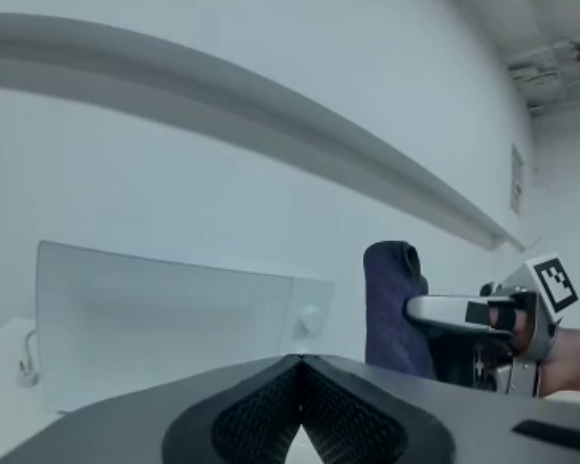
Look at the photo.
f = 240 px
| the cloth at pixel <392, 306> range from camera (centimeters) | 20.5 |
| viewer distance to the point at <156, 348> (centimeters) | 28.8 |
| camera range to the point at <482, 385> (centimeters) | 17.3 |
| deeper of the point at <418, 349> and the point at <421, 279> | point at <421, 279> |
